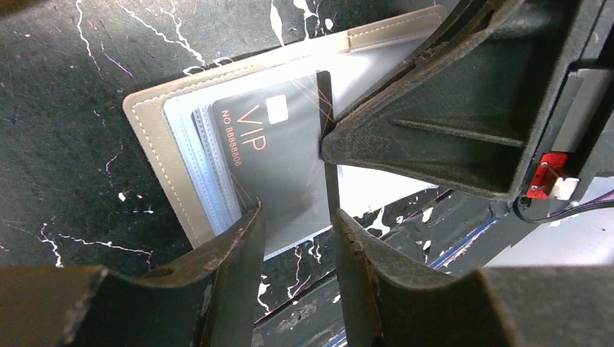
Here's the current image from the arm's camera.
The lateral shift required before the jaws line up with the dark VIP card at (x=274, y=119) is 0.010 meters to the left.
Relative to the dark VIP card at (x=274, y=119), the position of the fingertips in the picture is lower.
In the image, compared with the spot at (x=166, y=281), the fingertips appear higher.
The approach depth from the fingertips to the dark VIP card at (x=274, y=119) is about 0.032 meters.
